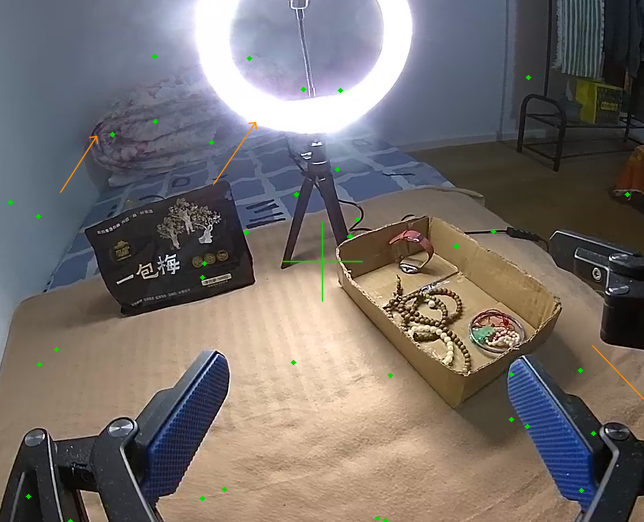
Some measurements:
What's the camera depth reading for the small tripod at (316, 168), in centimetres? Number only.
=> 47.5
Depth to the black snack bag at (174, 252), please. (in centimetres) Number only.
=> 49.4
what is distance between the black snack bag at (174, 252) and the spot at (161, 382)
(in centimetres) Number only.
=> 19.4
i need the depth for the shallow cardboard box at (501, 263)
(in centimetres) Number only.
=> 41.5
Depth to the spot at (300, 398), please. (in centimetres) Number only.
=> 36.1
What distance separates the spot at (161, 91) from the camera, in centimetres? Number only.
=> 96.5
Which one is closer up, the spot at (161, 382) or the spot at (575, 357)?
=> spot at (575, 357)
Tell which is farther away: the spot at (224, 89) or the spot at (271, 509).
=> spot at (224, 89)
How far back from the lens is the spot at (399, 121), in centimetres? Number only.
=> 184.1
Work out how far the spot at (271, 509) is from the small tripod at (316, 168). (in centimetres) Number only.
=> 41.6
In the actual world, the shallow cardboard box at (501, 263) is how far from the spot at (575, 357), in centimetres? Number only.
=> 16.1
